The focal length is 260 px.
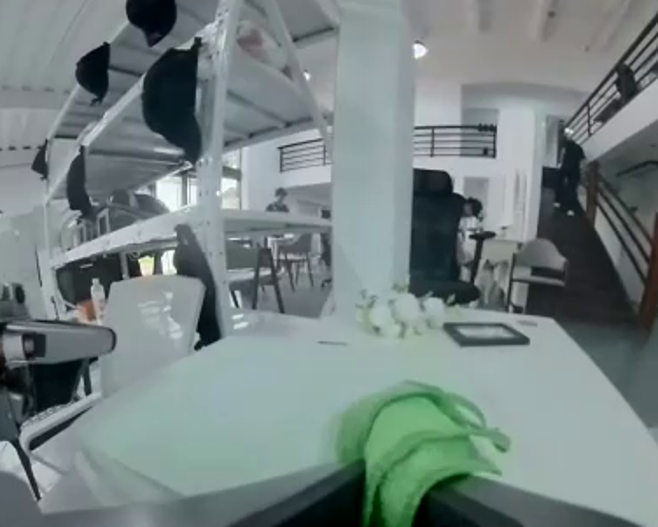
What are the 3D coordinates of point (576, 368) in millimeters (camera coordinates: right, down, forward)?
(411, 156, 294)

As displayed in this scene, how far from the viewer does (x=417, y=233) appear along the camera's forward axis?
1.61 meters

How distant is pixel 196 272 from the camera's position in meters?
0.54

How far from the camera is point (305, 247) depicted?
4039mm

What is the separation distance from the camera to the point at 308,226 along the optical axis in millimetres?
937

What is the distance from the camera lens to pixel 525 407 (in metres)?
0.23

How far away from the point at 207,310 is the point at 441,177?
1.53 metres

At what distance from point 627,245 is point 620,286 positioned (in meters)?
0.60

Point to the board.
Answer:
[228,405]

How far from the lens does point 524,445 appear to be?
0.17 m

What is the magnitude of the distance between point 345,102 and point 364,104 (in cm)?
6.9

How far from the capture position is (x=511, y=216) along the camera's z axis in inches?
101.03

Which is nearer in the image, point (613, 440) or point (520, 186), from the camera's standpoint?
point (613, 440)

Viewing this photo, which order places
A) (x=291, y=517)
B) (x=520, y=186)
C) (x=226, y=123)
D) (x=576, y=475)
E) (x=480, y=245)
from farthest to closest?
(x=520, y=186) → (x=480, y=245) → (x=226, y=123) → (x=576, y=475) → (x=291, y=517)

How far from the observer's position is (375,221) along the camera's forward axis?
2.731 ft

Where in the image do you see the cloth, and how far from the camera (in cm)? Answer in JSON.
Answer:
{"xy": [410, 477], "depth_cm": 7.0}

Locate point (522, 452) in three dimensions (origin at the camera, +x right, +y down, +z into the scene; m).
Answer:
(0.178, 0.172, 0.161)

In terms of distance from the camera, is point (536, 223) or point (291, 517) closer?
point (291, 517)

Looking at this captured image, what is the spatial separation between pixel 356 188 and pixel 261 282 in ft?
3.47
